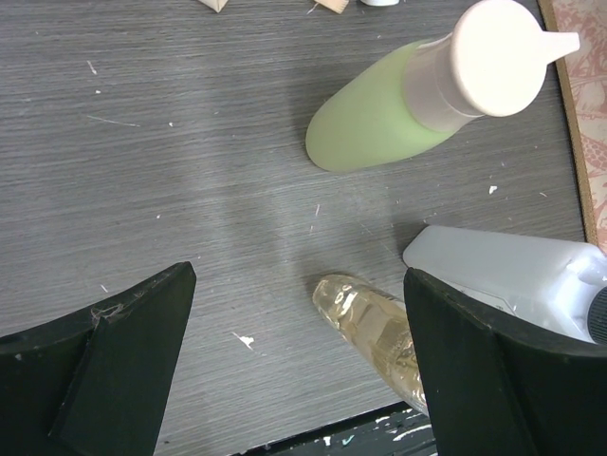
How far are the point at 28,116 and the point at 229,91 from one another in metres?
0.146

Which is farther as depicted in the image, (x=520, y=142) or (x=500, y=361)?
(x=520, y=142)

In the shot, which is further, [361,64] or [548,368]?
[361,64]

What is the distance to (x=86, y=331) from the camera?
0.259 feet

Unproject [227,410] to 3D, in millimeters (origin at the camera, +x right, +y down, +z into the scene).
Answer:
(-67, 158, 322)

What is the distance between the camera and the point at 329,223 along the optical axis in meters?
0.332

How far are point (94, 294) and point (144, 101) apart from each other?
155mm

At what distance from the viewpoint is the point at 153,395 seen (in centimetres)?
10.9

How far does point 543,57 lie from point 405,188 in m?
0.193

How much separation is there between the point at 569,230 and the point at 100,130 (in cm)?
46.7

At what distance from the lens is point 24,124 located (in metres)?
0.267

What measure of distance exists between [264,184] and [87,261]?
0.150 m

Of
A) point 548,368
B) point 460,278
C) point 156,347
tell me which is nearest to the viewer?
point 548,368

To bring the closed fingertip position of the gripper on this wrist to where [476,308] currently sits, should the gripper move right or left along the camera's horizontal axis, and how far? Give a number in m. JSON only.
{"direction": "right", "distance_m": 0.049}

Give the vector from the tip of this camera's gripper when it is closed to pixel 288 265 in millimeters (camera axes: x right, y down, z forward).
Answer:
(-11, 14, 176)

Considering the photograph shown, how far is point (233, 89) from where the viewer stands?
30.2 centimetres

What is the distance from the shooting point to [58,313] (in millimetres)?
283

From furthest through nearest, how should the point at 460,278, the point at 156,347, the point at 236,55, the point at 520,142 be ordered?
1. the point at 520,142
2. the point at 236,55
3. the point at 460,278
4. the point at 156,347

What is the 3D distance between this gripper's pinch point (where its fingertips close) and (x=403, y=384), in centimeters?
9.4

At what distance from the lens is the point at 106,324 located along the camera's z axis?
0.277ft

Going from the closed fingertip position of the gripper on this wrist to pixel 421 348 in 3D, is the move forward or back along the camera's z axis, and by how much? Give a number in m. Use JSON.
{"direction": "back", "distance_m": 0.020}

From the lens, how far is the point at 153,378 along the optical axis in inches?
4.31

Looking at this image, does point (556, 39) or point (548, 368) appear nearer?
point (548, 368)

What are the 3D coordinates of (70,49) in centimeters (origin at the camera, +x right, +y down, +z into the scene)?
(-17.1, -13.2, 27.1)

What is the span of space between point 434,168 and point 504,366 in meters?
0.301

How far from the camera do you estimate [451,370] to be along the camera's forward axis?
4.10 inches

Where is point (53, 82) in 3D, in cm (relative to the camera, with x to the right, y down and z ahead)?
(-18.3, -10.8, 26.9)
